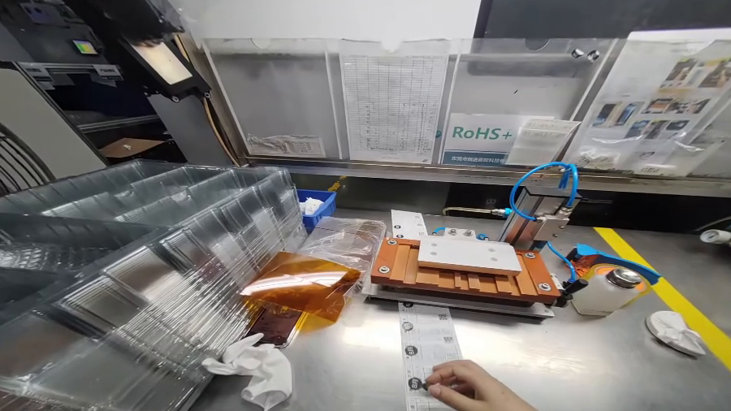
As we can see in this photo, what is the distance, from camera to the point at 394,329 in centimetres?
39.0

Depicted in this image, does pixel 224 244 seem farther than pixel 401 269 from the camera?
No

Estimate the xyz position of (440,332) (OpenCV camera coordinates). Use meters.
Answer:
(0.125, 0.278, 0.377)

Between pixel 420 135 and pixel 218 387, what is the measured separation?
2.324 feet

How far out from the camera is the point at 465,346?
1.159 ft

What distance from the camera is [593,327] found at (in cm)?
37.7

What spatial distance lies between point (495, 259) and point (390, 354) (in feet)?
0.866

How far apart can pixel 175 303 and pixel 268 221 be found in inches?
8.25

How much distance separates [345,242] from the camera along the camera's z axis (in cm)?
56.8

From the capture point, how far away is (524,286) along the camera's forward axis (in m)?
0.371

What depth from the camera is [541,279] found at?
15.01 inches

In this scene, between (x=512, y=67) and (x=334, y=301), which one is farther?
(x=512, y=67)

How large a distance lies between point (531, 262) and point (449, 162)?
36.8 cm

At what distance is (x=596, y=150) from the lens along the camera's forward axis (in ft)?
1.814

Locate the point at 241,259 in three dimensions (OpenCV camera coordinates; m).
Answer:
(-0.182, 0.107, 0.385)

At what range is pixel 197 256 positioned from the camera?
31.3 centimetres

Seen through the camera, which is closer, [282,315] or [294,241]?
[282,315]

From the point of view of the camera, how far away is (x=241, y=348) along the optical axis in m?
0.335

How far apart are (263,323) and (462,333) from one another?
347mm

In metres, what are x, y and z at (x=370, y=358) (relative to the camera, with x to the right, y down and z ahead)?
(0.007, 0.307, 0.344)

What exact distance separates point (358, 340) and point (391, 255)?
7.68 inches
